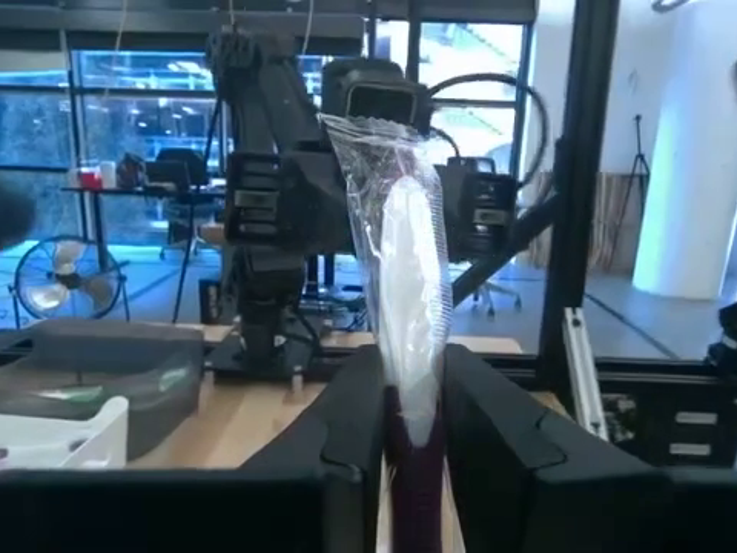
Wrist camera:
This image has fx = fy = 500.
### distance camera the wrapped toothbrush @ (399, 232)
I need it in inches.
4.1 in or so.

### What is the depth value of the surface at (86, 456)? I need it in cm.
Maybe 32.6 cm.

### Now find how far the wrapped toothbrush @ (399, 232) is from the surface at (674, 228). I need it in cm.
Around 438.6 cm, point to point.

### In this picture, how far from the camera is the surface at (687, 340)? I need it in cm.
Maybe 298.8 cm.

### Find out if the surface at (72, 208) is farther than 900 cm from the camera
No.

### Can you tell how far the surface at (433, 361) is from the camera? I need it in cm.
The depth is 9.5 cm.

